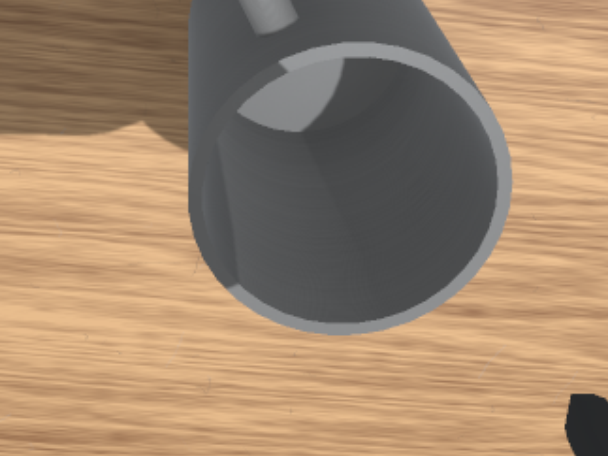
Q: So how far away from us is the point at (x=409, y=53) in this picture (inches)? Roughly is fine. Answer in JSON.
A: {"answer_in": 9}
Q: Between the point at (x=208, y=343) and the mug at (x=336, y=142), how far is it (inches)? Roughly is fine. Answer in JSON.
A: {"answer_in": 4}
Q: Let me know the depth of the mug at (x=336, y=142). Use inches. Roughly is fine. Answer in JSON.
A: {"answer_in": 14}
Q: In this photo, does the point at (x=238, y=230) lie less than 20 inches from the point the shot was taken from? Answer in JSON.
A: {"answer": true}
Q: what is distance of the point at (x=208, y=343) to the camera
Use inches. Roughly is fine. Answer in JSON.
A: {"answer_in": 16}
